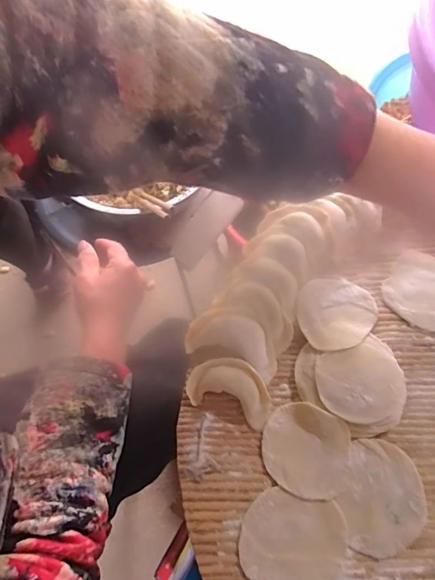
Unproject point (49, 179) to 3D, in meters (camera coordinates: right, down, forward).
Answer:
(-0.087, -0.057, 0.219)

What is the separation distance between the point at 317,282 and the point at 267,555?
17.9cm

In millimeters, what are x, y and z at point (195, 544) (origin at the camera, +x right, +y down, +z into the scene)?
(-13, 151, 236)

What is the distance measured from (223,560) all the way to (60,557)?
0.149 metres

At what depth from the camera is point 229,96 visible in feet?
0.633

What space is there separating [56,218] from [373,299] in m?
0.488

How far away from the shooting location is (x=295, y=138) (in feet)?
0.667

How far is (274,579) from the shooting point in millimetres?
226

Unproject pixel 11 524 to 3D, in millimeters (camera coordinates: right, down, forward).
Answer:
(-156, 179, 310)

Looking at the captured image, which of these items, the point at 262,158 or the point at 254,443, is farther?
the point at 254,443

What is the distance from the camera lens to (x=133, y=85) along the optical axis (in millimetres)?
187

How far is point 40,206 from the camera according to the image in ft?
2.045

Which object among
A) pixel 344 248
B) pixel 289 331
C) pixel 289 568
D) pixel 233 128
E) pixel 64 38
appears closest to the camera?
pixel 64 38

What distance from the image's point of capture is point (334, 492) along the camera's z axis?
23.9 cm

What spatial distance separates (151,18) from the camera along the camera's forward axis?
0.185 metres

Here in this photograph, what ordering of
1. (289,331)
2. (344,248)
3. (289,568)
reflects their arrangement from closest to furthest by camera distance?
(289,568) < (289,331) < (344,248)

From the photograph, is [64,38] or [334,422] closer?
[64,38]

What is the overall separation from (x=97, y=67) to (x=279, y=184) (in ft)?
0.342

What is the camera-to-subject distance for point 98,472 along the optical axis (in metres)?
0.351

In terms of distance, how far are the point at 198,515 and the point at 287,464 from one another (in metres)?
0.062

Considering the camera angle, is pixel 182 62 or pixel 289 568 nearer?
pixel 182 62

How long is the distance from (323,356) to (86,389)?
21.6cm

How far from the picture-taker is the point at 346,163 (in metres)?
0.211
